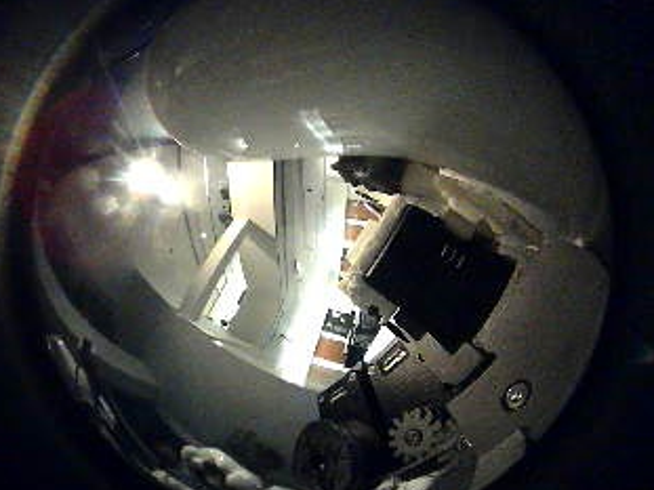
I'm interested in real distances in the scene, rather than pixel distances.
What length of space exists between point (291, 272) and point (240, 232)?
2.069 m

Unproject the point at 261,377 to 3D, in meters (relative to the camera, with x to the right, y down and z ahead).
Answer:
(-0.870, 1.810, 1.652)

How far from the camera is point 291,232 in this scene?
4.650 metres

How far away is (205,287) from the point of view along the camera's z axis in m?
2.623

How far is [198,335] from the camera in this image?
6.331ft

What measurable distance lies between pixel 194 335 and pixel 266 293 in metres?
2.526

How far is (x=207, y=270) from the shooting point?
2.871m

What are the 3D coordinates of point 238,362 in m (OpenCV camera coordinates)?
(-1.257, 1.708, 1.752)

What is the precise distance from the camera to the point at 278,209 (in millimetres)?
3820

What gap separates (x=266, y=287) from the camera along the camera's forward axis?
4.353 metres

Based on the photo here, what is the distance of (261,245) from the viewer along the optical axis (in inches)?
157.12

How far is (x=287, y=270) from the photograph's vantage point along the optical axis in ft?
15.364

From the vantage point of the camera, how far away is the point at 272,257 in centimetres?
405.8

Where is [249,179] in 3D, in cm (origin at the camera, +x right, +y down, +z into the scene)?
(-181.8, -153.6, 332.6)

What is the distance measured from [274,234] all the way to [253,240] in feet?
2.166
